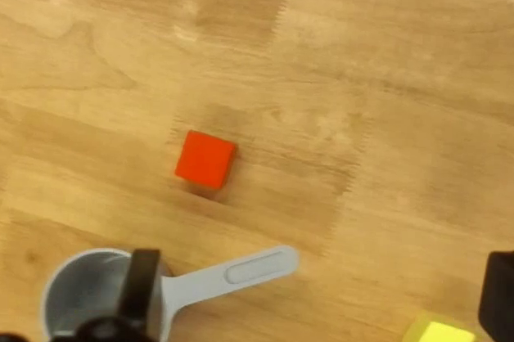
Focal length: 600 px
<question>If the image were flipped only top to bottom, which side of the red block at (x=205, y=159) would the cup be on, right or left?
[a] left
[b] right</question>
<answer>a</answer>
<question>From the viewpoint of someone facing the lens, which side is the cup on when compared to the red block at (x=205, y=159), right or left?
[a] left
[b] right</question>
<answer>b</answer>
